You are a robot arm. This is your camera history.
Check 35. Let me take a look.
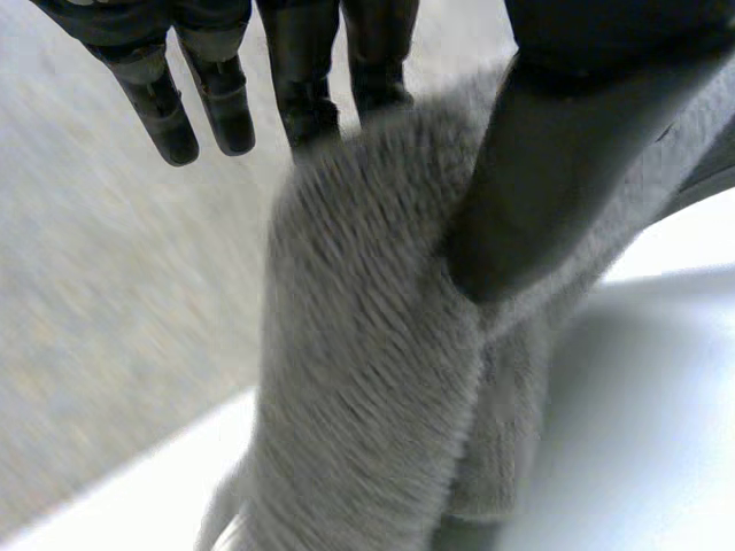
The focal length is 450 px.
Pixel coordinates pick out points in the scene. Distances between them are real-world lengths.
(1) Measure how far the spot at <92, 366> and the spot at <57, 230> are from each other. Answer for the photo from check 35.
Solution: ~6.8 in
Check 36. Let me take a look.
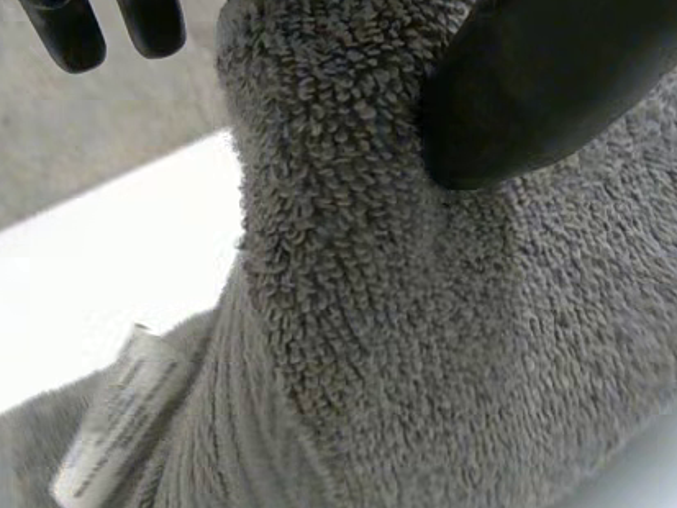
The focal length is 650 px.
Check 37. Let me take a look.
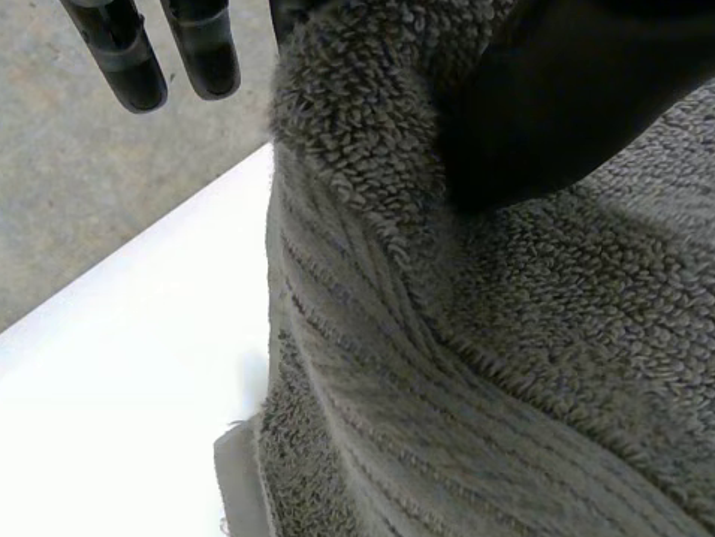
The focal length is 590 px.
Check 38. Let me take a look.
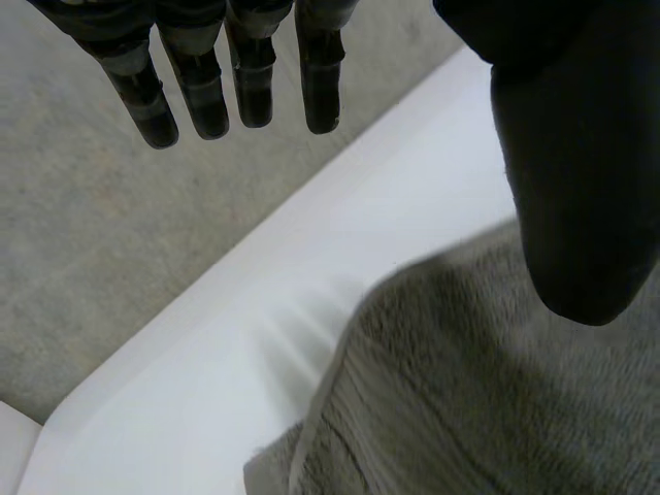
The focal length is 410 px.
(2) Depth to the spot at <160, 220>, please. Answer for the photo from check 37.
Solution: Roughly 22.8 in from the viewpoint.
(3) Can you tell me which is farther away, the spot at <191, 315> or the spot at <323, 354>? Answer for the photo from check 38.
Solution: The spot at <191, 315> is deeper.
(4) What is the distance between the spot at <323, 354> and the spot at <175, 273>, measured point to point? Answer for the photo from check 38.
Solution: Looks like 14.3 in.
